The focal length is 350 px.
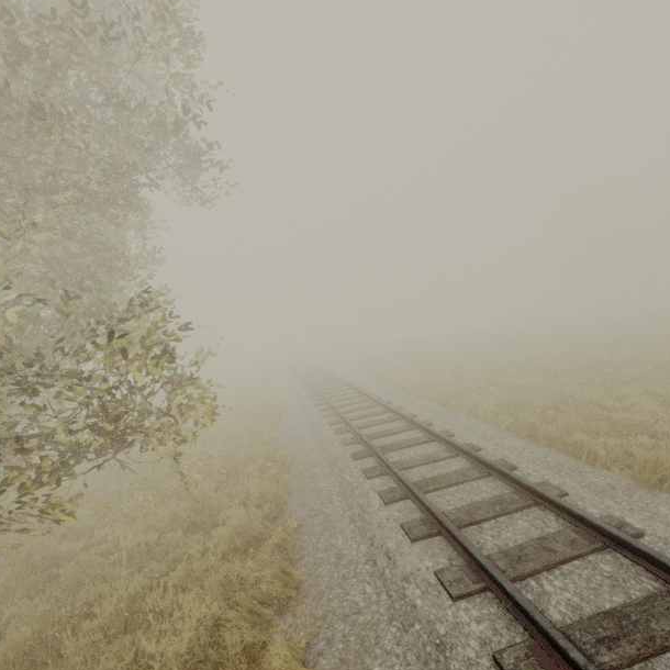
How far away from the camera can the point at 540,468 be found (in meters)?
6.26

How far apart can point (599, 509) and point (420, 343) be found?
34273 millimetres

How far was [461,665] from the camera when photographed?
3007mm

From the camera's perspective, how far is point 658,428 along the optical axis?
25.2ft

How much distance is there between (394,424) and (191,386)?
6190 millimetres

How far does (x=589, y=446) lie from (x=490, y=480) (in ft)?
7.41

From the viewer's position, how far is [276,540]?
18.2 feet

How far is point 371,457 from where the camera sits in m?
7.91

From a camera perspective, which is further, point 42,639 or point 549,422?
point 549,422

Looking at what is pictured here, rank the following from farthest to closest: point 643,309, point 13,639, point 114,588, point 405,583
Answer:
point 643,309 > point 114,588 > point 13,639 > point 405,583

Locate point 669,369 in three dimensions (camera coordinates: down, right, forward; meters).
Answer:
(1.19, 11.28, 11.68)

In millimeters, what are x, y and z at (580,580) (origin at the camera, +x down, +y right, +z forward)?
(2566, 2559, 3628)

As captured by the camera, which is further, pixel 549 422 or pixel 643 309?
pixel 643 309

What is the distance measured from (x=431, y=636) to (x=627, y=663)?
5.07 ft

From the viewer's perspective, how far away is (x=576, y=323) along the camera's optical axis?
3135cm

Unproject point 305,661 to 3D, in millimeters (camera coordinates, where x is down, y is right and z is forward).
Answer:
(3322, -295, 3576)

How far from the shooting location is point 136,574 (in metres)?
5.62

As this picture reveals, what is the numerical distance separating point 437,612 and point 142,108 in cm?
940

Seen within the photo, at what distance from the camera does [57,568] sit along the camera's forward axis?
261 inches

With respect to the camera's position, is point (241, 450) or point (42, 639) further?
point (241, 450)

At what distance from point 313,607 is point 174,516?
14.5ft

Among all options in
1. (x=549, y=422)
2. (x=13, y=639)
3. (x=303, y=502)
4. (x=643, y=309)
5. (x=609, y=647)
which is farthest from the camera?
(x=643, y=309)
